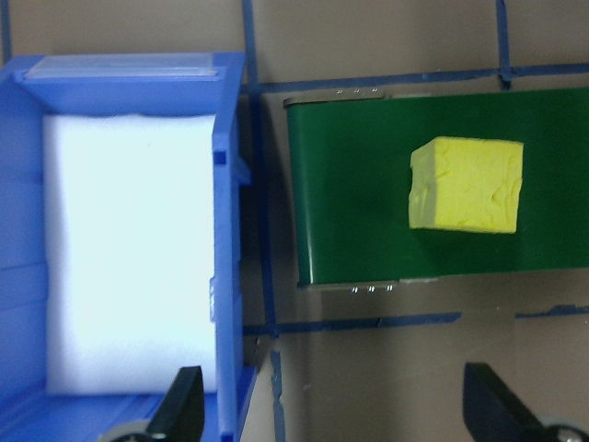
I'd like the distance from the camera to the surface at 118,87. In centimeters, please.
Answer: around 35 cm
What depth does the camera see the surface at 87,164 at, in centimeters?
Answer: around 38 cm
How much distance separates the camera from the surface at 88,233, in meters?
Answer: around 0.38 m
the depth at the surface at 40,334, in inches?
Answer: around 15 in
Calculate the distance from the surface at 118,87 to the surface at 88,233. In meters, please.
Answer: around 0.13 m
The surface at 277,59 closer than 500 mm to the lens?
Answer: yes
